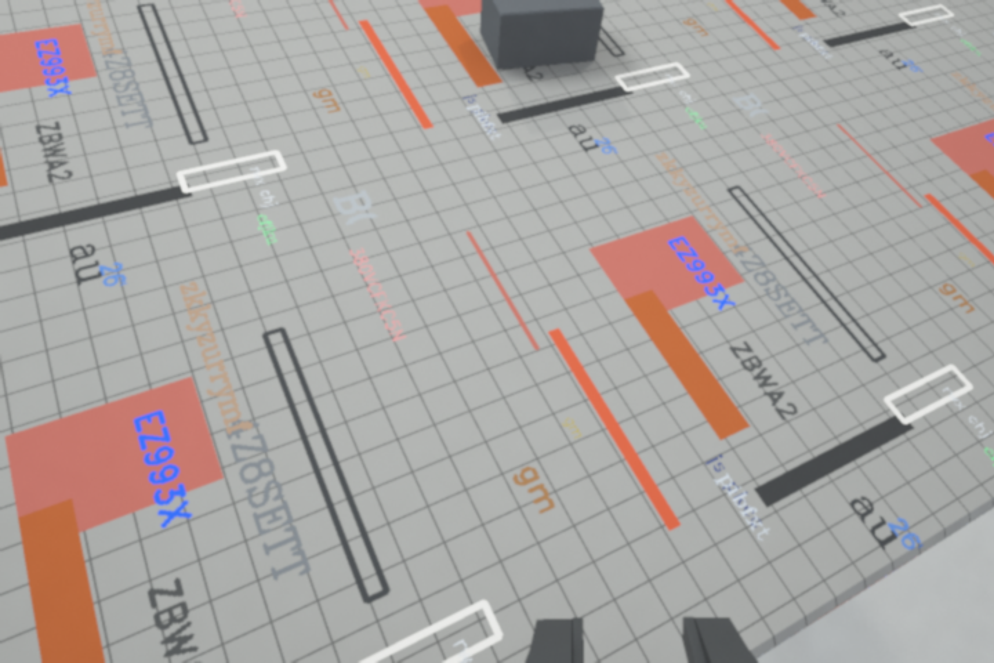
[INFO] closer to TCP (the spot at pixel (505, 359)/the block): the spot at pixel (505, 359)
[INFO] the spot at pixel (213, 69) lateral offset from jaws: 13cm left
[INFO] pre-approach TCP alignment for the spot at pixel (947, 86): 15cm right, 12cm up
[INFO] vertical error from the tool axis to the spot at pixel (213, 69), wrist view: 12cm up
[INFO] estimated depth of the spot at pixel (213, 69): 25cm
